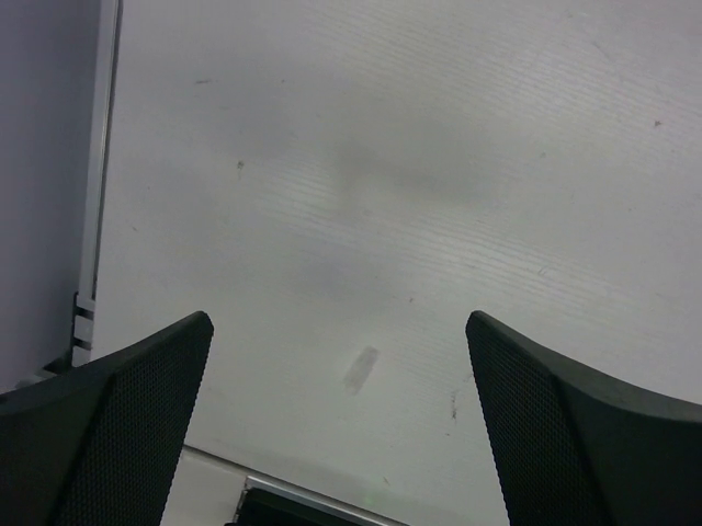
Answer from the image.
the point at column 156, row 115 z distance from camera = 24.6cm.
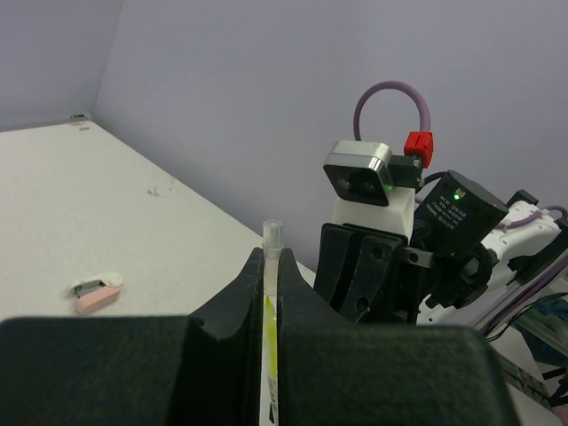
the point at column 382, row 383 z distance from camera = 3.2cm.
